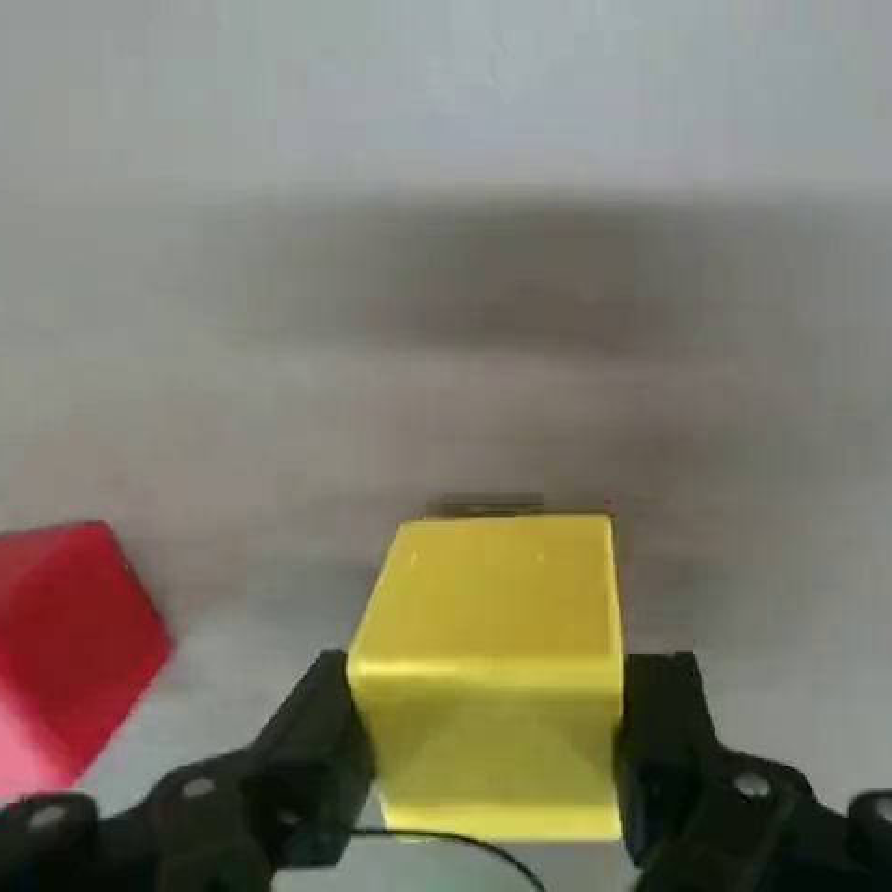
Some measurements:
**Do you know how wide the yellow cube at [484, 664] is? Roughly is fine. Don't use digits.**
four centimetres

**What depth does the camera see the yellow cube at [484, 664] at? Roughly is fine. Don't use digits.**
twelve centimetres

**Compute the real length of the yellow cube at [484, 664]. Roughly is fine. Don't use digits.**
six centimetres

